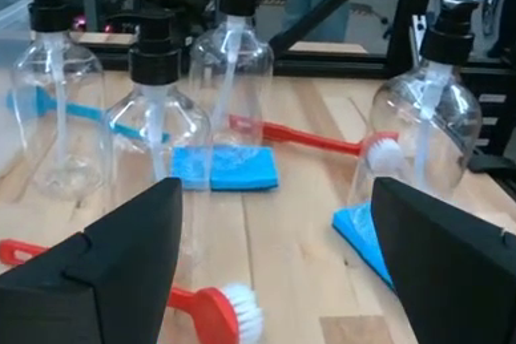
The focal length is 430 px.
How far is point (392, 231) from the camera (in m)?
0.094
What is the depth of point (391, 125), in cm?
29.8
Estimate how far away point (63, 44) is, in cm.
33.9
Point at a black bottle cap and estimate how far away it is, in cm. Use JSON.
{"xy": [448, 39], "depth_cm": 26.3}
